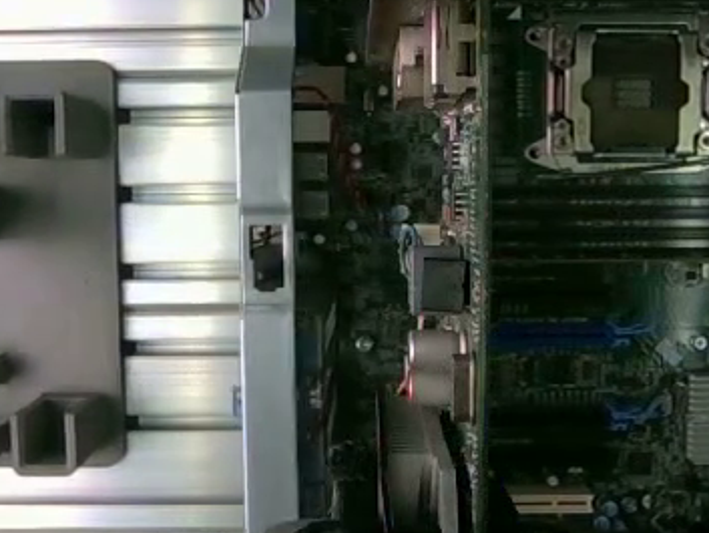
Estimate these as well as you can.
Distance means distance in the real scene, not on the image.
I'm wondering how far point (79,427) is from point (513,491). The Euclidean distance from point (513,491) to point (79,427) measures 211mm.
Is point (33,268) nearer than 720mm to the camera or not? yes
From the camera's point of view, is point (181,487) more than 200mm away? yes
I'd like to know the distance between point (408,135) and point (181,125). The Euclidean distance from point (408,135) to point (181,125) measures 116mm.
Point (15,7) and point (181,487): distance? distance from point (15,7) to point (181,487) is roughly 262mm
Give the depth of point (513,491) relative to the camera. Seen from the camera, point (513,491) lies at a depth of 384mm.
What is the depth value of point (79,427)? In this image, the depth of point (79,427) is roughly 380mm.
